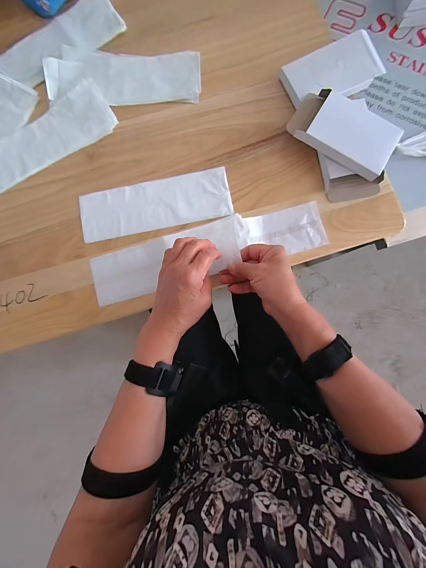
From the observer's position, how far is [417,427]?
213mm

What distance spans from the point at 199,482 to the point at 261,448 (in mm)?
74

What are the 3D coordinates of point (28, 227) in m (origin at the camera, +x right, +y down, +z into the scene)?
(-0.313, -0.098, 0.408)

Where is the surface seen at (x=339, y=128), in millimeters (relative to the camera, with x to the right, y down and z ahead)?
(193, -236, 340)

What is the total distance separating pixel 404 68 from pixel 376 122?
22.1 centimetres

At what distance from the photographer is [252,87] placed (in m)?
0.394

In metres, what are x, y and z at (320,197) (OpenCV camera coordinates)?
(0.177, -0.143, 0.373)

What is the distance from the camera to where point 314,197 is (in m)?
0.372

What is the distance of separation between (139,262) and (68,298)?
131 millimetres

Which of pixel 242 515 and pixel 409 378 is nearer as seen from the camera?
pixel 242 515

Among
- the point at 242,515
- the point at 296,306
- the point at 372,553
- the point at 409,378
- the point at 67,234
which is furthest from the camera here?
the point at 409,378

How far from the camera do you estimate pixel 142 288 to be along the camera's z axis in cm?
37.8

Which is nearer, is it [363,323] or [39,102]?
[39,102]

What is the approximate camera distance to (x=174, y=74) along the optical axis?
39.6cm

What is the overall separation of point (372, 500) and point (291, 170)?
1.335 feet

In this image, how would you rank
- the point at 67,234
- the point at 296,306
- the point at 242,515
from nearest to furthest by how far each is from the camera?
1. the point at 242,515
2. the point at 296,306
3. the point at 67,234

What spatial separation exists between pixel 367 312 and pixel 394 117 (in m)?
0.662

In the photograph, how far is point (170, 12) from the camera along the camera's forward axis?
1.364 ft

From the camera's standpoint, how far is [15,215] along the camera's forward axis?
412 mm

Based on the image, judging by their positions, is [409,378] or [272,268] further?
[409,378]

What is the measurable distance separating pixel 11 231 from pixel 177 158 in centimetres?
31.2

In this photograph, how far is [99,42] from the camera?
0.410 metres

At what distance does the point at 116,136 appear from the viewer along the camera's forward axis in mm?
406
